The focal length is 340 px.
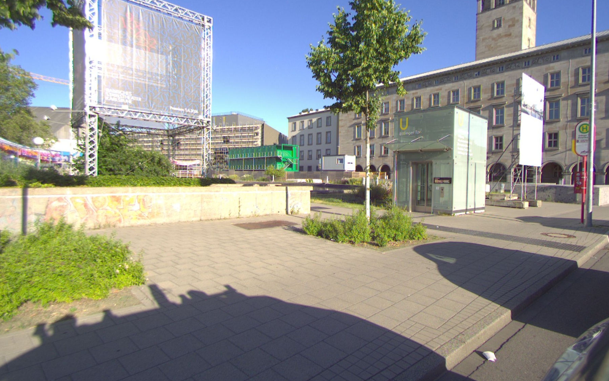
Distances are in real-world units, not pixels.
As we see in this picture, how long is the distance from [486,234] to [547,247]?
153cm

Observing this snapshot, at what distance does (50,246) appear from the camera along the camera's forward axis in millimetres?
4412

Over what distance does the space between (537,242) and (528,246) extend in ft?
2.26

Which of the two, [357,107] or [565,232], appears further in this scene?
[565,232]

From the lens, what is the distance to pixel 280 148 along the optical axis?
3030 inches

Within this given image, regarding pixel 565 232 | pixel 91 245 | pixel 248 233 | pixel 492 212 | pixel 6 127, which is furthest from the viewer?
pixel 6 127

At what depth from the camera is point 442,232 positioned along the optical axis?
8.81 m

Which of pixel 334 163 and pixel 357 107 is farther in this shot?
pixel 334 163

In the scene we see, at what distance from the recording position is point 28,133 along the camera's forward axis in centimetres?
6003

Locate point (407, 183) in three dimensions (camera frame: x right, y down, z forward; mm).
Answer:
(4522, -327, 14778)

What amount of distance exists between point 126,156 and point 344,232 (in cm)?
1182

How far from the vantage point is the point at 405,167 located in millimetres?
14843

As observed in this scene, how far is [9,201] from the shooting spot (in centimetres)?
681

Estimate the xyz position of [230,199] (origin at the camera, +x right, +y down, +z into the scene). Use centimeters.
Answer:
(-220, 27, 1010)

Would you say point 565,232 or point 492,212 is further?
point 492,212

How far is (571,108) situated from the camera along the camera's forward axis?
45.6 m

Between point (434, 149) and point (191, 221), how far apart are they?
32.6 ft

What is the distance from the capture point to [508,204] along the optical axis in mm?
18359

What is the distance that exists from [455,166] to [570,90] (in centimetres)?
4638

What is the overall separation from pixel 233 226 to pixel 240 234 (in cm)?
101

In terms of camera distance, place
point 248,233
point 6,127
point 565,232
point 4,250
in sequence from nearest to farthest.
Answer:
1. point 4,250
2. point 248,233
3. point 565,232
4. point 6,127

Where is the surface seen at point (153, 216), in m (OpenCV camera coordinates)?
(-3.86, 0.63, 8.65)

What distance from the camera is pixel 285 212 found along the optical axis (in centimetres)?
1147
